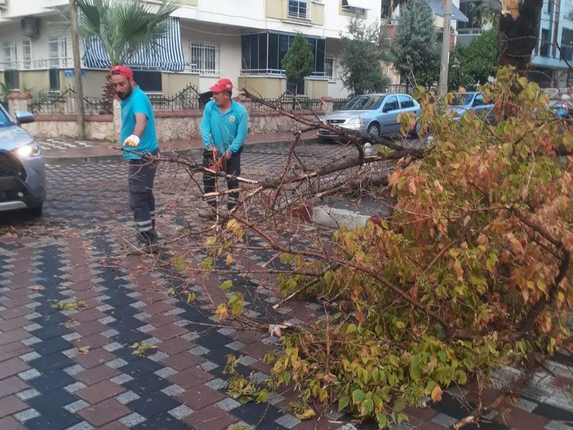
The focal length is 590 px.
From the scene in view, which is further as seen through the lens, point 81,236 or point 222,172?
point 81,236

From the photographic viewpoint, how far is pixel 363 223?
6.82 metres

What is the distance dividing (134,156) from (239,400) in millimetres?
3129

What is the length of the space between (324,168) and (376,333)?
1603 millimetres

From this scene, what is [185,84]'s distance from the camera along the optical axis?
22.7 meters

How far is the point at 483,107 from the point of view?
4630mm

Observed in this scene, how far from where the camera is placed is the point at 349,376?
136 inches

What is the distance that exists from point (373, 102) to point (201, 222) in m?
13.6

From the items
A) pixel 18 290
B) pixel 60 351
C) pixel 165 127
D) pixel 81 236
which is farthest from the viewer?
pixel 165 127

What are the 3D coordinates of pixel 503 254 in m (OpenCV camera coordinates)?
(1.20, 0.22, 3.28)

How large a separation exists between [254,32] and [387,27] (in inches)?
267

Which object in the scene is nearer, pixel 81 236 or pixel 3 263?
pixel 3 263

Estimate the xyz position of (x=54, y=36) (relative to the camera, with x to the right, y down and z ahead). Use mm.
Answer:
(-8614, -6627, 22043)

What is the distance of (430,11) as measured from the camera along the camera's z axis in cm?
2613

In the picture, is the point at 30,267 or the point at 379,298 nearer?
the point at 379,298

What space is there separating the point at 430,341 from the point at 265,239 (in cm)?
114

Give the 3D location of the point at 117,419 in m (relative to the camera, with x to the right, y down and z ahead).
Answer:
(-0.93, 1.13, 3.28)

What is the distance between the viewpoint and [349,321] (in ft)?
13.4

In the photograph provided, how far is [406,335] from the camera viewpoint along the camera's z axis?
373cm

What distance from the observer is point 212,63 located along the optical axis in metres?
25.1

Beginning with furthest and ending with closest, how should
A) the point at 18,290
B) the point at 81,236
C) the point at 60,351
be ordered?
the point at 81,236 > the point at 18,290 > the point at 60,351

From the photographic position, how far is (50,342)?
13.8 feet

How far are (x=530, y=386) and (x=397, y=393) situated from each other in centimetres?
91
